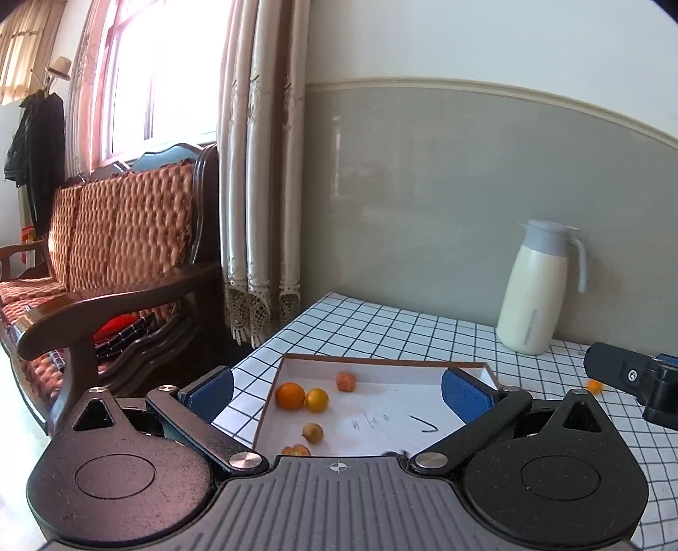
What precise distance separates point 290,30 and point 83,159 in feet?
4.722

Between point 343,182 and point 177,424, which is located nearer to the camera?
point 177,424

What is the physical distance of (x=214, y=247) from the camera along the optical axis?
0.803 meters

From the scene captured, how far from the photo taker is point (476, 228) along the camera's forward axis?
64.9cm

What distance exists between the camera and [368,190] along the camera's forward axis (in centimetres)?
72.3

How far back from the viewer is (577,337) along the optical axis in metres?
0.609

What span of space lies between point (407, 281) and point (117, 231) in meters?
1.008

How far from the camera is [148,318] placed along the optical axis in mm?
795

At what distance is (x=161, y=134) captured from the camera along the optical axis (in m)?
1.083

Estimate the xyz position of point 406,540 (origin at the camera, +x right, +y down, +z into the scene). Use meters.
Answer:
(0.011, 0.040, 0.039)

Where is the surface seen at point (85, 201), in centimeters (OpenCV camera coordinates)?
(-116.8, -42.5, 106.8)

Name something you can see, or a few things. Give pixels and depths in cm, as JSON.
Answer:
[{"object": "shallow white tray", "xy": [381, 365], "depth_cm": 47.2}, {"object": "cream jug", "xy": [536, 288], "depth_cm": 52.5}, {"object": "curtain", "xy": [258, 169], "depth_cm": 66.3}, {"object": "wooden sofa", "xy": [106, 263], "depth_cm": 96.1}, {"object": "yellow fruit", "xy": [317, 399], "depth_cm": 40.7}]

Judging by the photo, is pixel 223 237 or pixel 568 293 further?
pixel 223 237

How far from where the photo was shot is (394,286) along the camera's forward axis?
0.768 metres

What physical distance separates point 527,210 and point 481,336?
0.974 feet

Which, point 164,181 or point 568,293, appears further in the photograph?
point 164,181

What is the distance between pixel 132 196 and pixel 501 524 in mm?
1185

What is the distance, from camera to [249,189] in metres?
0.677
